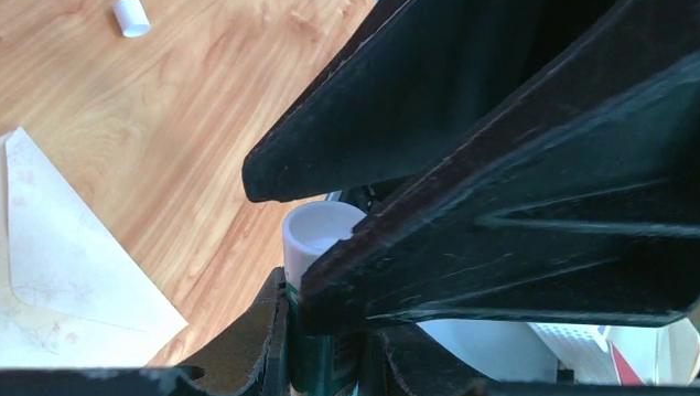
Question: Is the camera closer to the spot at (386,159) than to the spot at (475,193)? Reply YES or NO.
Answer: NO.

Question: distance from the spot at (610,76) to the spot at (592,142)?
Answer: The distance from the spot at (610,76) to the spot at (592,142) is 0.011 m.

Question: distance camera the spot at (161,205)
Answer: From where the picture was taken, the spot at (161,205) is about 0.336 m away.

Question: Give the depth of the spot at (225,204) relative to the camera.
Answer: The distance from the camera to the spot at (225,204) is 0.376 m.

Question: Depth to the spot at (592,142), please.
Answer: The distance between the lens and the spot at (592,142) is 0.076 m.

Question: Let me know the depth of the spot at (352,267).
Answer: The depth at the spot at (352,267) is 0.081 m.

